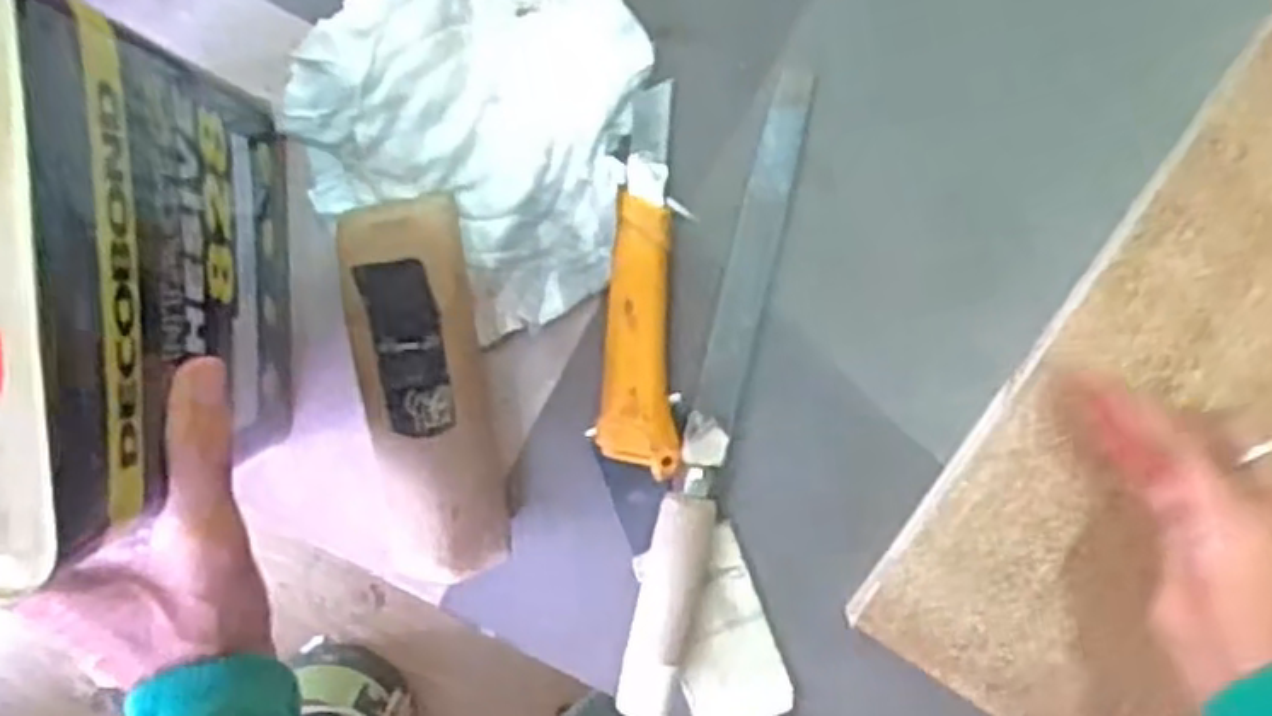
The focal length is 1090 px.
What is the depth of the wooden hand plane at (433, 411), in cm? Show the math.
Edges: (385, 203), (459, 582)
Actual size parallel to the image plane ~ 17.7 cm
Size in the image = sqrt((459 - 385)**2 + (582 - 203)**2) = 386 px
Distance = focal length * actual size / size in the image = 1090 * 17.7 / 386 = 50.0 cm
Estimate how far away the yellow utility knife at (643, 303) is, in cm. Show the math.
Edges: (648, 88), (655, 481)
Actual size parallel to the image plane ~ 18.7 cm
Size in the image = sqrt((655 - 648)**2 + (481 - 88)**2) = 393 px
Distance = focal length * actual size / size in the image = 1090 * 18.7 / 393 = 51.9 cm
